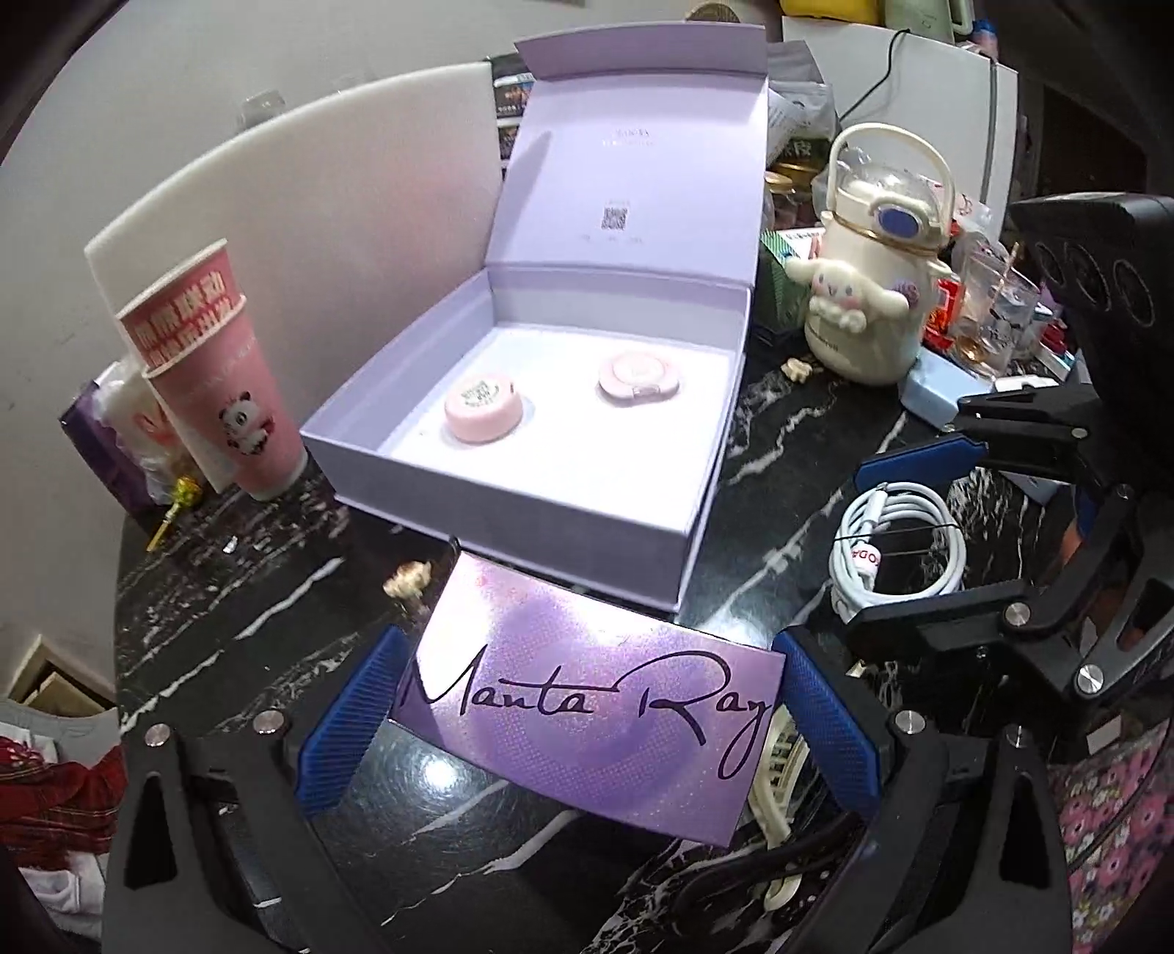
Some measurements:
Question: If the flatter pink disc located at (636, 376) is nudged a bit to the right in the camera view, does the horizontal gap between it and the cream character bottle located at (866, 309) shrink?
A) yes
B) no
Answer: A

Question: If this image were shown on a transparent display and viewed from its back, is the flatter pink disc located at (636, 376) to the left or right of the cream character bottle located at (866, 309)?
A) right
B) left
Answer: A

